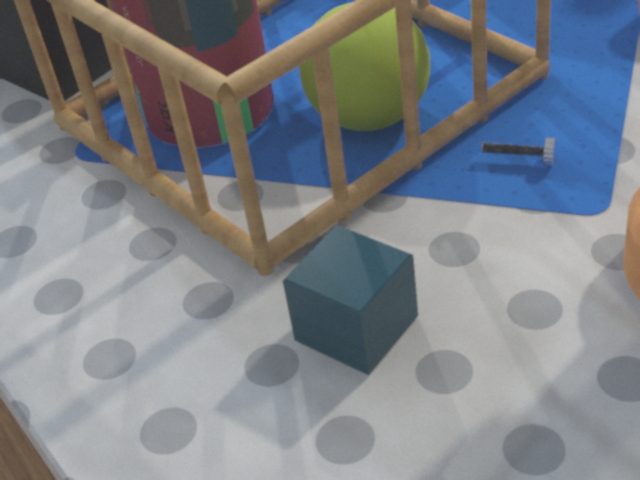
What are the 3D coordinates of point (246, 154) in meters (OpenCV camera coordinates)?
(-0.032, -0.037, 0.458)

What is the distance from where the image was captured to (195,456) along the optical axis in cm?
43.5

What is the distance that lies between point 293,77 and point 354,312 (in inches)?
9.20

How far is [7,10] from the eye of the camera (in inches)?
23.77

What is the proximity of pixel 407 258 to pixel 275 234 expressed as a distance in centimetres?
10.0

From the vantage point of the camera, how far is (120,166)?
1.861ft

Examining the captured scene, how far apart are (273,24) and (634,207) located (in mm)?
293

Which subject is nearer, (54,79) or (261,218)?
(261,218)

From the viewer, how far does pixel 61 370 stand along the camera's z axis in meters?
0.478

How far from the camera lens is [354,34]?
537 millimetres

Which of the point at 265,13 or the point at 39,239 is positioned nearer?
the point at 39,239

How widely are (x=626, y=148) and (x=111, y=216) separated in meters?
0.267

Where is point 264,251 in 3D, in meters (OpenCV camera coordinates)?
(-0.026, 0.005, 0.496)

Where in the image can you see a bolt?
(523,150)

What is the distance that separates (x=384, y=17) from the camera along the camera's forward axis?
0.544m

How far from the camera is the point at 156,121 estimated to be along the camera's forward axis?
578mm

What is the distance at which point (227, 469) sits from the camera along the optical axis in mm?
428

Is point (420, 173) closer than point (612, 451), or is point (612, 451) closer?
point (612, 451)
